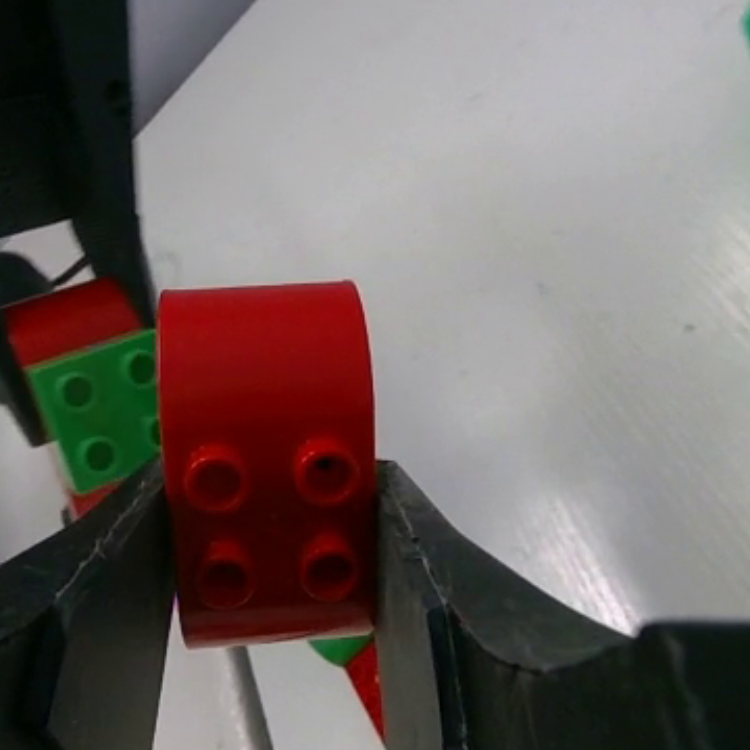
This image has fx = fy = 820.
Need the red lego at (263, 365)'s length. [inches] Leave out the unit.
2

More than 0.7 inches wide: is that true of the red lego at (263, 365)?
yes

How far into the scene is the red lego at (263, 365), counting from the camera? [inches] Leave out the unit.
5

